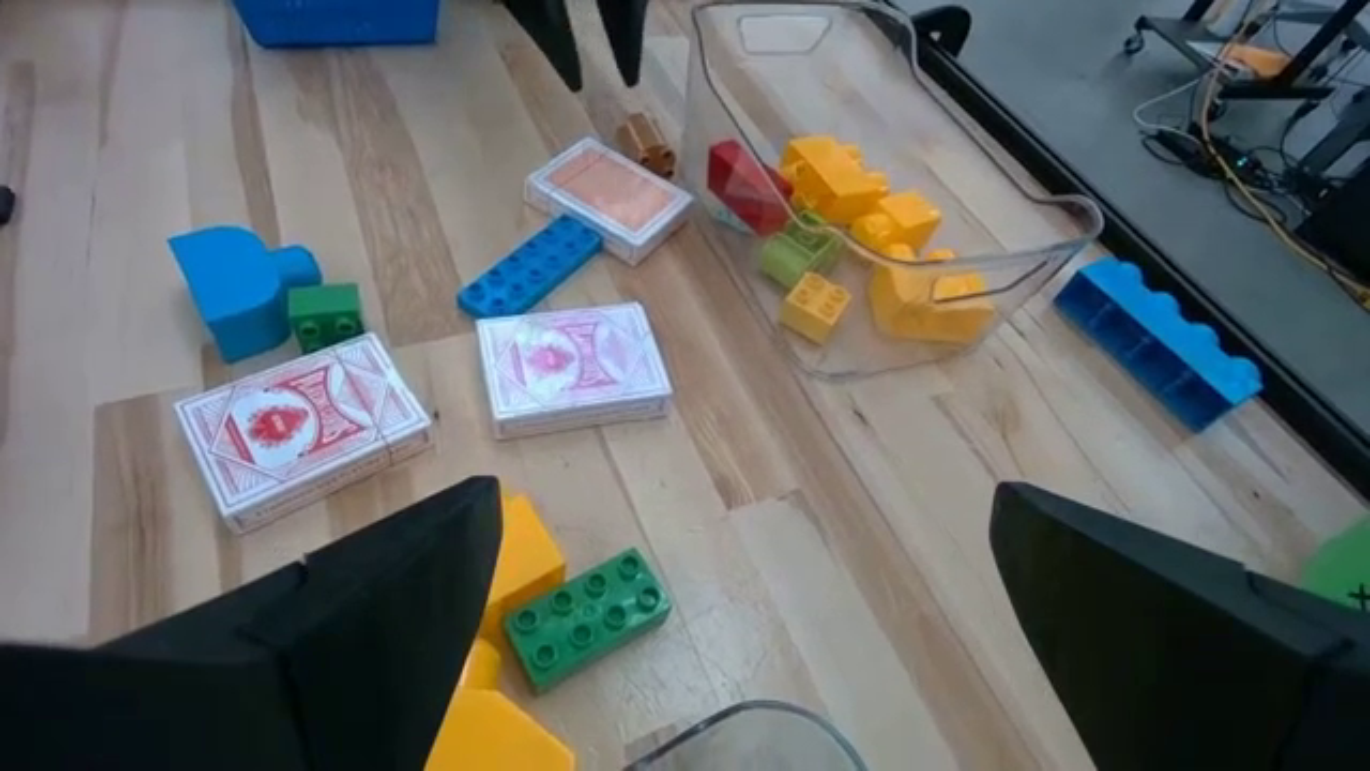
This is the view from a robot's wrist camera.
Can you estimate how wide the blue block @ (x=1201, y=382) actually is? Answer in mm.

51

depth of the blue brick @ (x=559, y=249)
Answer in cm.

42.5

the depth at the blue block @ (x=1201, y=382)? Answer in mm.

438

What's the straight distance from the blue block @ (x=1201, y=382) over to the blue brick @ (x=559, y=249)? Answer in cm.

41.2

